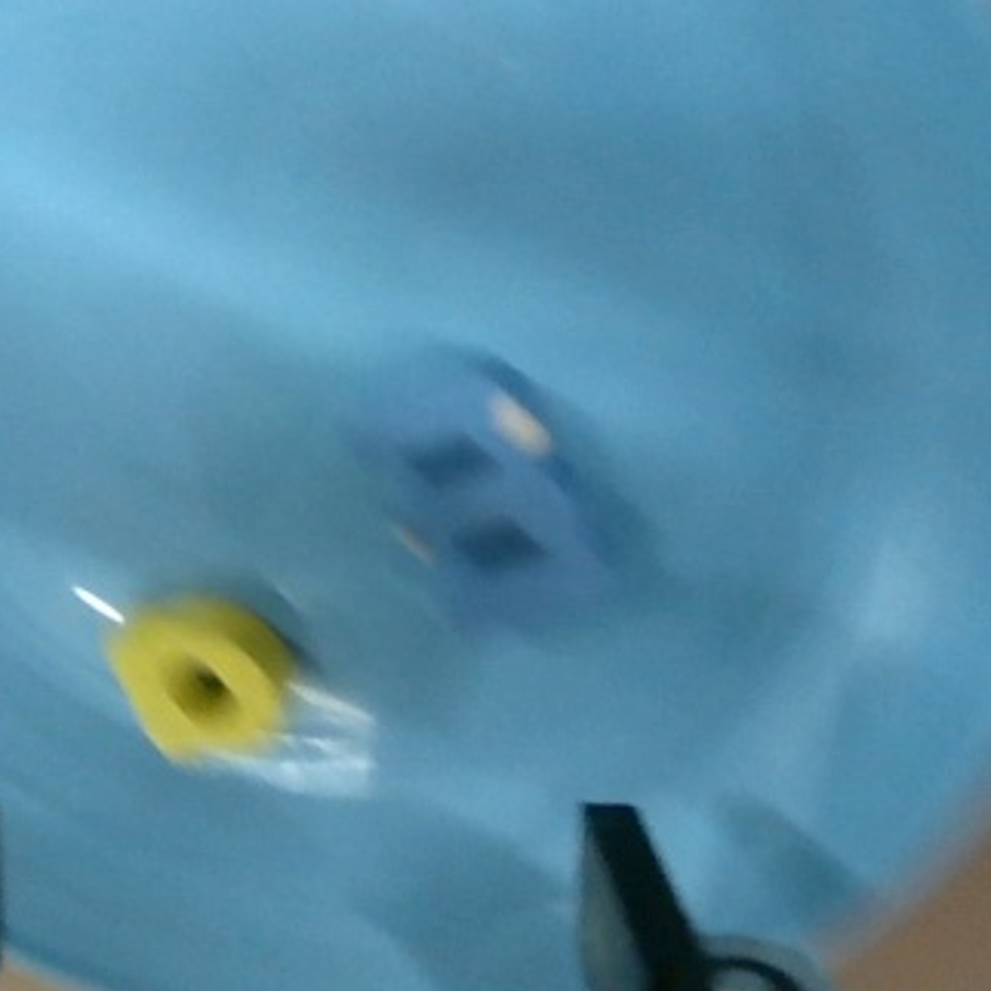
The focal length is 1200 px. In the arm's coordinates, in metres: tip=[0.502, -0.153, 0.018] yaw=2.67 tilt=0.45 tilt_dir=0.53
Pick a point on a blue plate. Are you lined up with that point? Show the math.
Blue plate: at (50, 72)
Where the gripper would land: (327, 748)
Offset right in the picture: about -0.033 m
Offset up in the picture: about 0.100 m
Picture right, in the arm's axes = (cos(yaw), sin(yaw)) = (cos(2.67), sin(2.67)) = (-0.891, 0.454)
Picture up, in the arm's axes = (-sin(yaw), cos(yaw)) = (-0.454, -0.891)
Move = offset right * picture right + offset up * picture up = -0.033 * (-0.891, 0.454) + 0.100 * (-0.454, -0.891) = (-0.016, -0.104) m
New position = tip + move = (0.502, -0.153) + (-0.016, -0.104) = (0.486, -0.257) m
Distance to move = sqrt((-0.016)^2 + (-0.104)^2) = 0.105 m
Lined up (within 0.02 m)? 0.105 >= 0.02, so no
